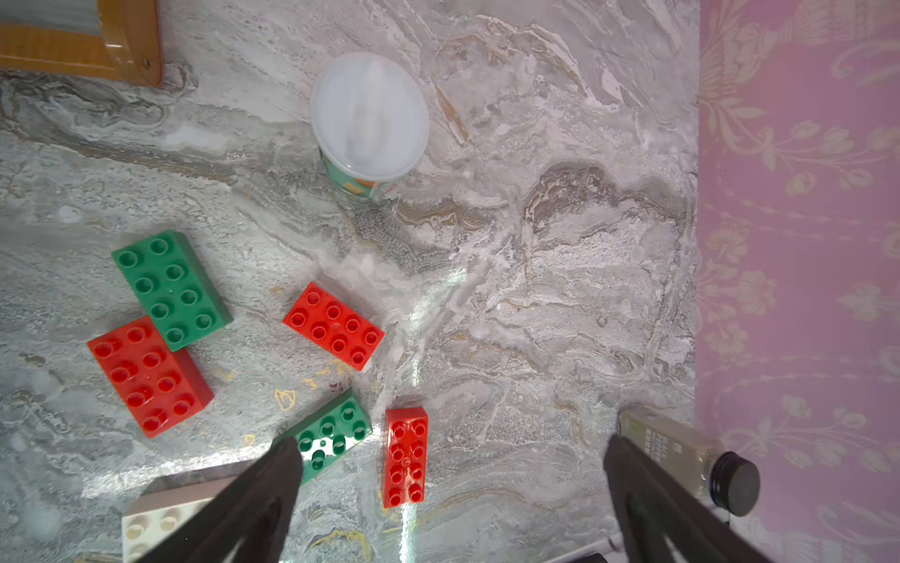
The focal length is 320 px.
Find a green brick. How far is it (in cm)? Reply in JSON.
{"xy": [336, 429], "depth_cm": 22.8}
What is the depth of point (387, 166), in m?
0.187
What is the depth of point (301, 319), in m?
0.217
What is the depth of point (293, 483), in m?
0.092
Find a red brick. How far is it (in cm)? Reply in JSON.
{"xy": [406, 459], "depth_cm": 24.5}
